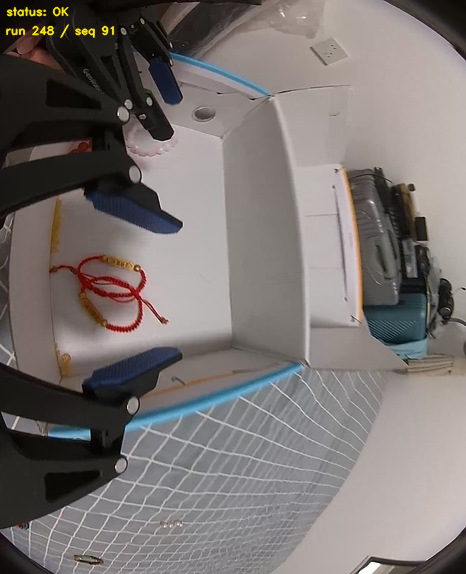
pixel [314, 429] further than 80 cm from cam no
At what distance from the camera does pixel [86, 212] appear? 18.8 cm
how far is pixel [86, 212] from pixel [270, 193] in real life 20.5 cm
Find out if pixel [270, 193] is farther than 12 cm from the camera yes
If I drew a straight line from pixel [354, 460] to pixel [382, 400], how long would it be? 33.1 cm
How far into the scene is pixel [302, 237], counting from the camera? 20.3 cm
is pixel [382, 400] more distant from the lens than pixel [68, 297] yes
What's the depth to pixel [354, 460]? 67.1 cm
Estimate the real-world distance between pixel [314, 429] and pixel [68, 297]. 64.4 cm
